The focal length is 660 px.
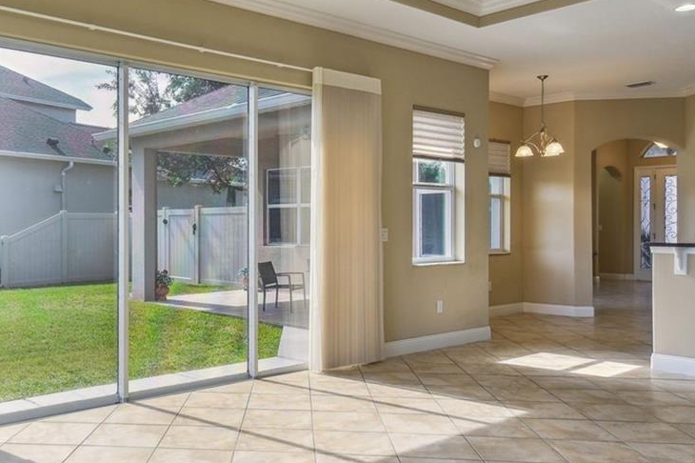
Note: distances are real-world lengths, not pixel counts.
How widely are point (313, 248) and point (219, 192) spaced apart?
0.92 metres

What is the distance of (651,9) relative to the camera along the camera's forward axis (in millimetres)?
5727

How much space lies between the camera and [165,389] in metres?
4.46

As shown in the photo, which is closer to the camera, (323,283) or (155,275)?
(155,275)

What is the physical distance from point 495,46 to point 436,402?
355 centimetres

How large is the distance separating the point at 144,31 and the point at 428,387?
127 inches

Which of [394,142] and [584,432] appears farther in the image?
[394,142]

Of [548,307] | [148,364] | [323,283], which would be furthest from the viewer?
[548,307]

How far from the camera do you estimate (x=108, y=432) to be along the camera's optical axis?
3.56 metres

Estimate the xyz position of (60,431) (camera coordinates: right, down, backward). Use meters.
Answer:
(-1.67, 1.16, -3.55)

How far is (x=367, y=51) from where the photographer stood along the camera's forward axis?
593 centimetres

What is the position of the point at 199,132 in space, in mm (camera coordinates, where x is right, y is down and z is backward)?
(-1121, -727, -4795)

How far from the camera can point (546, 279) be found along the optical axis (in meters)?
9.21

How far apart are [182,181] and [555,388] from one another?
3111mm

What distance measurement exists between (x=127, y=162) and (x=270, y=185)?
1.37 metres

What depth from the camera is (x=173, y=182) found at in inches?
182

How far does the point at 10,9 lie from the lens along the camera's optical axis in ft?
11.3

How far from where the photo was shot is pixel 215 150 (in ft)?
16.1

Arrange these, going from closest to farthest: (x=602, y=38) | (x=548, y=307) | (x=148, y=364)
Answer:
(x=148, y=364)
(x=602, y=38)
(x=548, y=307)

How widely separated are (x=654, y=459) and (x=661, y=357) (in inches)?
100

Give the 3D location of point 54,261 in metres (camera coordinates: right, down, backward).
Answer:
(-1.83, 0.19, -3.82)

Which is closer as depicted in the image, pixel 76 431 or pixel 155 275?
pixel 76 431

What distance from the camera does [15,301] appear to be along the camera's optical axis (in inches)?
145
